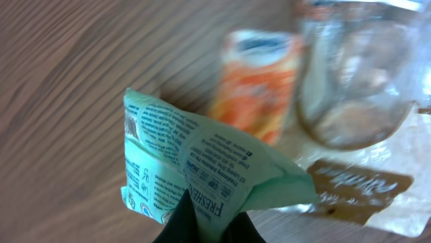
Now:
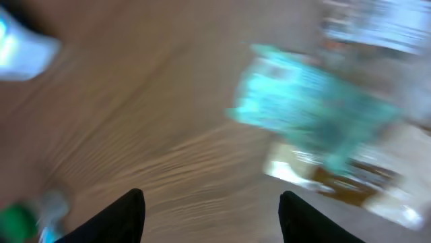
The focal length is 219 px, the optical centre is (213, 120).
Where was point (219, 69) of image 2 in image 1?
[156, 61]
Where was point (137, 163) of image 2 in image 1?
[45, 216]
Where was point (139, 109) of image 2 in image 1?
[38, 135]
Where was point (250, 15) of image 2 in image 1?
out of view
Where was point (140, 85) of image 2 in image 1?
[34, 97]
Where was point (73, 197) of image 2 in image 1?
out of view
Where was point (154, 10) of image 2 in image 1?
out of view
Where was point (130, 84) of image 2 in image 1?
[16, 98]
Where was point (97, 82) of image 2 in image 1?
out of view
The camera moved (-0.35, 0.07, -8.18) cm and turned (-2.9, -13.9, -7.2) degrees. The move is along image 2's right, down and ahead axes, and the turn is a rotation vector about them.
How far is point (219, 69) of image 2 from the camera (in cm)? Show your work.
Same point in image 1: (156, 61)
Lens distortion: small
With the camera's turn undone = (156, 61) rotated by (2.9, 13.9, 7.2) degrees = (218, 47)
Disparity in y = 47 − 69 = -22 px
Pixels from centre = 47 − 120 = -73 px
Depth = (focal length × move down − pixels from centre × move ahead) ÷ disparity = (219 × 0.07 − (-73) × (-8.18)) ÷ (-22) = (15.33 − 597.14) ÷ (-22) = -581.81 ÷ (-22) = 26.4 cm
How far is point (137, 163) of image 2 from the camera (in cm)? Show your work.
Same point in image 1: (45, 216)
Lens distortion: small
With the camera's turn undone = (45, 216) rotated by (2.9, 13.9, 7.2) degrees = (111, 176)
Disparity in x = 111 − 137 = -26 px
Pixels from centre = 111 − 213 = -102 px
Depth = (focal length × move right − pixels from centre × move ahead) ÷ disparity = (219 × (-0.35) − (-102) × (-8.18)) ÷ (-26) = (-76.65 − 834.36) ÷ (-26) = -911.01 ÷ (-26) = 35.0 cm
